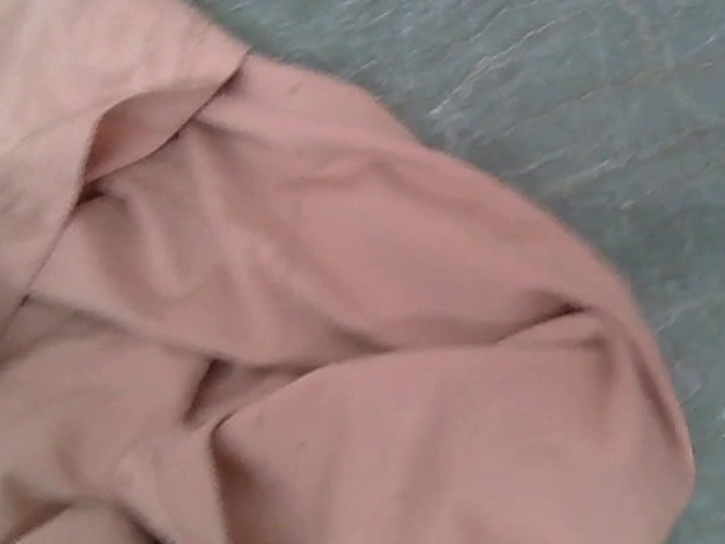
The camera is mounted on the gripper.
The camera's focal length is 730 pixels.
From the spot at pixel column 368, row 422, how far is the spot at pixel column 605, row 315?
A. 2 centimeters
B. 4 centimeters
C. 1 centimeter
D. 8 centimeters

D

In this picture, how far from the camera is the spot at pixel column 352, row 139?
A. 29 centimeters
B. 18 centimeters

A

Depth-wise, the spot at pixel column 700, row 498 or the spot at pixel column 54, row 409: which comes first?
A. the spot at pixel column 54, row 409
B. the spot at pixel column 700, row 498

B

What's the camera depth reading for the spot at pixel column 161, row 404?
A. 9 centimeters
B. 15 centimeters
C. 26 centimeters

C

Does the spot at pixel column 368, row 422 or the spot at pixel column 293, row 12 sit farther from the camera?
A. the spot at pixel column 368, row 422
B. the spot at pixel column 293, row 12

B

how far apart the spot at pixel column 54, row 409 and the spot at pixel column 161, row 404
A. 4 centimeters
B. 2 centimeters

A

Need depth of the spot at pixel column 605, row 315 from the camera.
A. 2 centimeters
B. 5 centimeters
C. 21 centimeters
D. 10 centimeters

C

How far is the spot at pixel column 700, row 498 away from the spot at pixel column 293, row 12?
A. 26 centimeters
B. 13 centimeters
C. 6 centimeters
D. 3 centimeters

A

